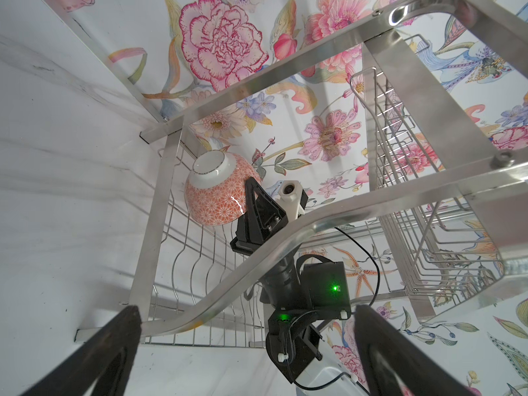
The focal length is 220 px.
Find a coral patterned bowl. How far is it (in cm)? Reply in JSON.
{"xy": [221, 171], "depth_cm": 28.7}
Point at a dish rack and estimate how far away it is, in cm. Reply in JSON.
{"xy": [470, 188], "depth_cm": 13.5}
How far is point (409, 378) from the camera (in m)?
0.065
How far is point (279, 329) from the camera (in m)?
0.305
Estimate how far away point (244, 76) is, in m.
0.399
